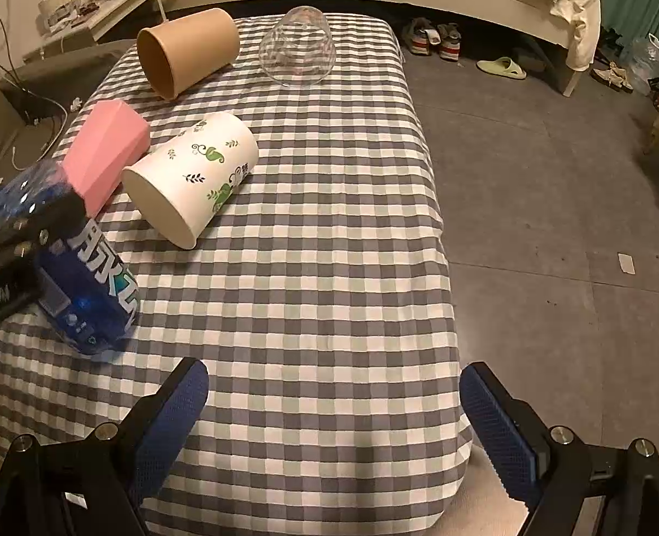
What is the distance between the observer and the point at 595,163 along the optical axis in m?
0.967

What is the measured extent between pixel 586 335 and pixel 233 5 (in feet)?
6.407

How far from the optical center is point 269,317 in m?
0.202

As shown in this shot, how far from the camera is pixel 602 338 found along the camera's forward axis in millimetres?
689

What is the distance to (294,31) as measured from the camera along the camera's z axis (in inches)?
13.98

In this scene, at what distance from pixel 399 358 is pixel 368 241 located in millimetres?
79

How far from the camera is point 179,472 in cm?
15.9

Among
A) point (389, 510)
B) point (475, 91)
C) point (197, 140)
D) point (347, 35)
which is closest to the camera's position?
point (389, 510)

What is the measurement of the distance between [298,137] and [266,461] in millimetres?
240

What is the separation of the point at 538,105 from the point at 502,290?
0.922 metres

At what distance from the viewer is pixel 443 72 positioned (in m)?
1.146

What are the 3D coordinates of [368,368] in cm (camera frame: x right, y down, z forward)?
(2.3, 5.8, 18.8)

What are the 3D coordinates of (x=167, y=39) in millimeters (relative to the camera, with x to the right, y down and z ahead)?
(-151, -211, 231)

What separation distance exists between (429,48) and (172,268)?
148.4 cm

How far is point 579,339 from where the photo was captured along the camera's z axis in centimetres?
69.5

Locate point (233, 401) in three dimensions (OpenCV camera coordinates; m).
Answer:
(-0.056, 0.078, 0.180)

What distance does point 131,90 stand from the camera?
1.018 ft

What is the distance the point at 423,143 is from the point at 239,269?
0.629 feet

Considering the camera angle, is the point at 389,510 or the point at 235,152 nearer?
the point at 389,510

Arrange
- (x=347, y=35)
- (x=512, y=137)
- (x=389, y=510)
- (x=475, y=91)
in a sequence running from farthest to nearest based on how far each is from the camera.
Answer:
(x=475, y=91), (x=512, y=137), (x=347, y=35), (x=389, y=510)

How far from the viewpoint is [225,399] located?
7.08 inches

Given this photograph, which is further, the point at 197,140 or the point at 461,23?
the point at 461,23

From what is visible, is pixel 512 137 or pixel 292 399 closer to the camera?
pixel 292 399
